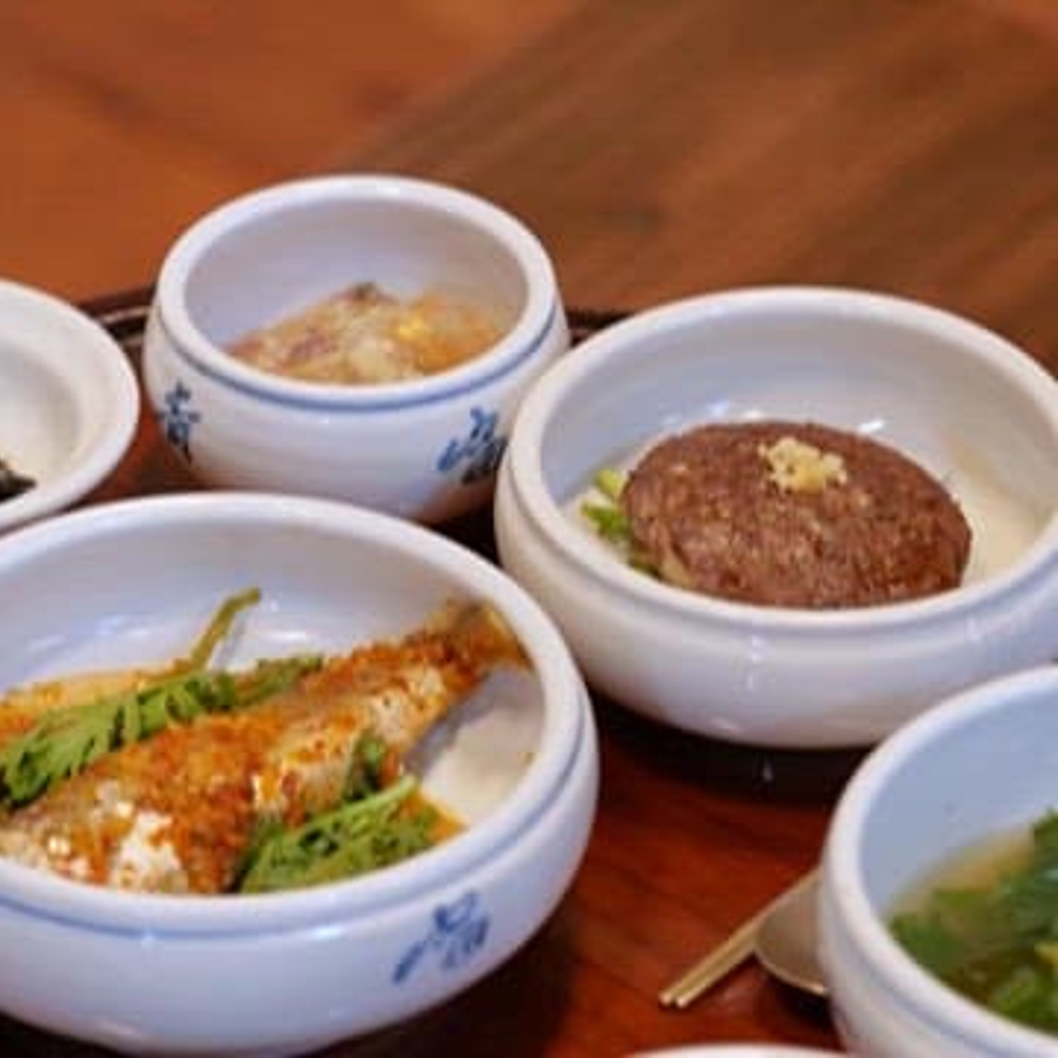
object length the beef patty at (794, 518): 8 cm
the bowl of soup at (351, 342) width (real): 10 cm
